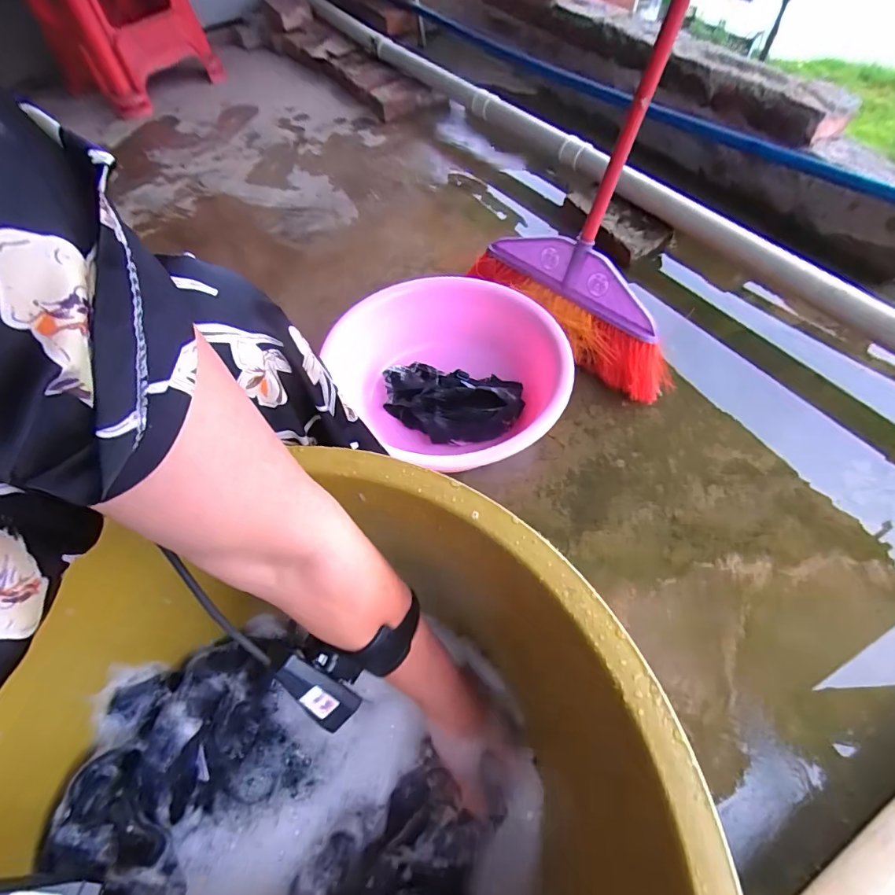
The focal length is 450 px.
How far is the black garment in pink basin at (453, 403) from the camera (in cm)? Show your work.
Opposite edges: (383, 379), (524, 404)
Real span ≈ 22.4 cm
Span in pixels = √((524 − 383)² + (404 − 379)²) = 143 px
Distance from the camera = focal length × real span ÷ span in pixels = 450 × 22.4 ÷ 143 = 70.5 cm
